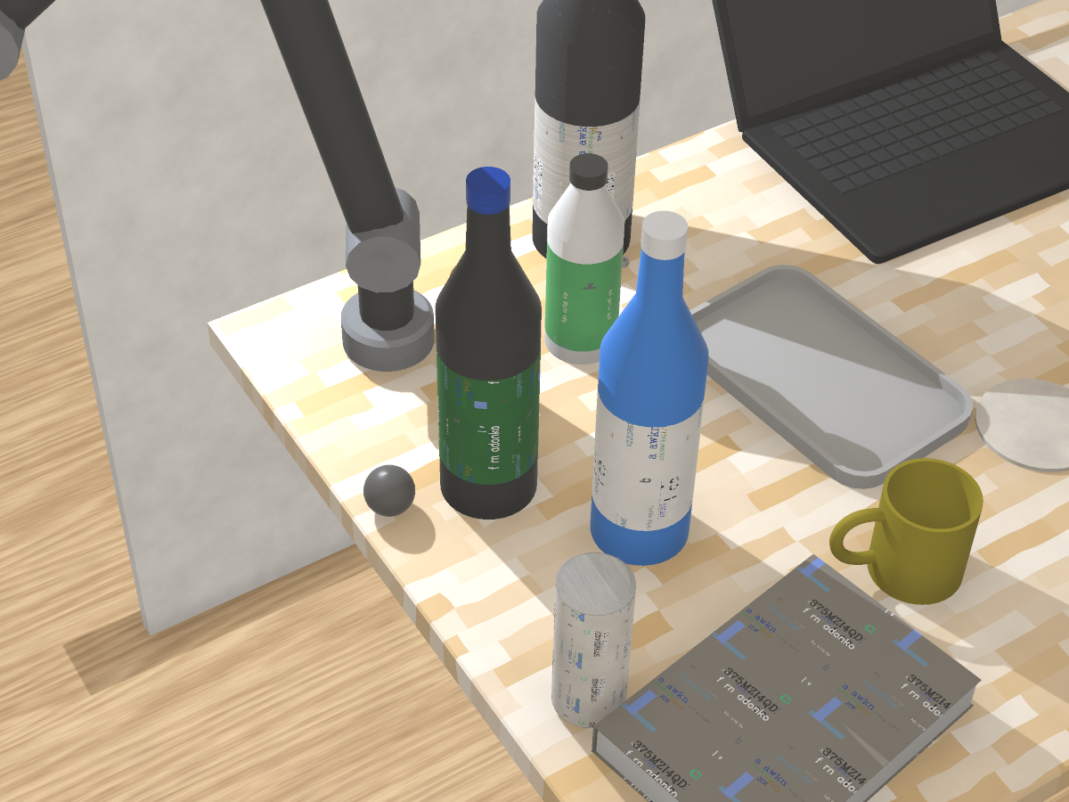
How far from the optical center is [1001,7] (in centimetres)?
253.6

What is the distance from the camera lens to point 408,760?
7.409ft

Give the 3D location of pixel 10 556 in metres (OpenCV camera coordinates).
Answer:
(-0.684, 0.203, 2.470)

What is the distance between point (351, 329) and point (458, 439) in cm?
19.8

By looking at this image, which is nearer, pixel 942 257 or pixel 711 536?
pixel 711 536

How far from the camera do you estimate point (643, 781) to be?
50.20 inches

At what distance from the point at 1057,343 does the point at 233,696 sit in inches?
45.54

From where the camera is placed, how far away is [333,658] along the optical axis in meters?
2.36

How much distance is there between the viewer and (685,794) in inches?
49.14

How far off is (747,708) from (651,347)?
0.840ft

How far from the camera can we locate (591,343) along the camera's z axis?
5.123 feet

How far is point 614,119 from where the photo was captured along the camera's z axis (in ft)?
5.10

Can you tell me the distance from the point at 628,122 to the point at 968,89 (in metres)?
0.44

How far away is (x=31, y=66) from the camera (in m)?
1.77

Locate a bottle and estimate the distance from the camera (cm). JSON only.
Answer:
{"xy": [488, 364], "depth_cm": 133.7}

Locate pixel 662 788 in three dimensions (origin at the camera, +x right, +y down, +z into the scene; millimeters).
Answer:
(85, 257, 1259)

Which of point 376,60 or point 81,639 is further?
point 81,639

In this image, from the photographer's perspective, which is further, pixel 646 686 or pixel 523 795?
pixel 523 795
